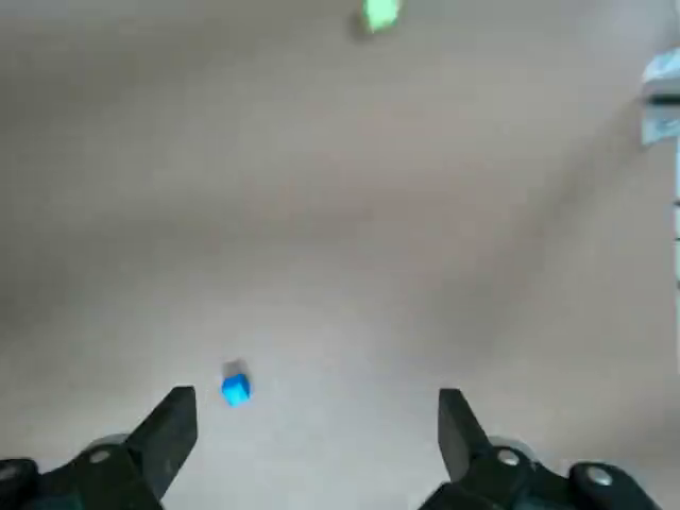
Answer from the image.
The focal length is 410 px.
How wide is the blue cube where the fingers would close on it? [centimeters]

2.6

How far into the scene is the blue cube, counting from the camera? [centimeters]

38.7

